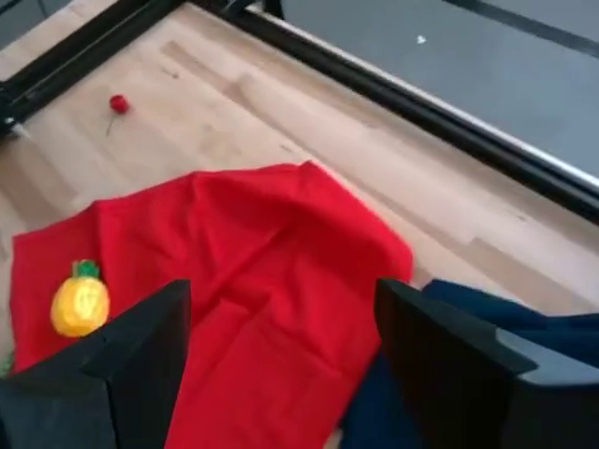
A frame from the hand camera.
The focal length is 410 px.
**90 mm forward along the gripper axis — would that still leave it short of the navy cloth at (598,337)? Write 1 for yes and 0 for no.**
1

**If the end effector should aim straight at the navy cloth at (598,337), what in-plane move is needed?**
right: 226 mm / down: 112 mm

